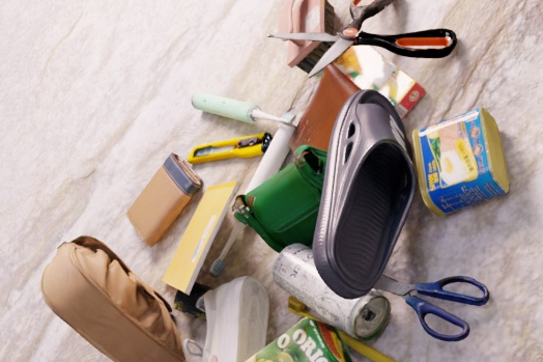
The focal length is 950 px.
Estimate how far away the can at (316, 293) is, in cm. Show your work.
Opposite edges: (275, 259), (384, 328)
Actual span across the view: about 14.7 cm
Apparent span = sqrt((384 - 275)^2 + (328 - 259)^2) = 129 px
Depth = focal length * actual span / apparent span = 950 * 14.7 / 129 = 108.3 cm
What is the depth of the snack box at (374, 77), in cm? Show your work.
Opposite edges: (346, 51), (415, 106)
Actual span across the view: about 11.0 cm
Apparent span = sqrt((415 - 346)^2 + (106 - 51)^2) = 88 px
Depth = focal length * actual span / apparent span = 950 * 11.0 / 88 = 118.8 cm
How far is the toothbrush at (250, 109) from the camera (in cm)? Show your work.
Opposite edges: (191, 99), (296, 124)
Actual span across the view: about 14.7 cm
Apparent span = sqrt((296 - 191)^2 + (124 - 99)^2) = 108 px
Depth = focal length * actual span / apparent span = 950 * 14.7 / 108 = 129.3 cm
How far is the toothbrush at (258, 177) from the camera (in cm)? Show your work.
Opposite edges: (292, 125), (209, 269)
Actual span across the view: about 21.5 cm
Apparent span = sqrt((292 - 209)^2 + (269 - 125)^2) = 166 px
Depth = focal length * actual span / apparent span = 950 * 21.5 / 166 = 123.0 cm
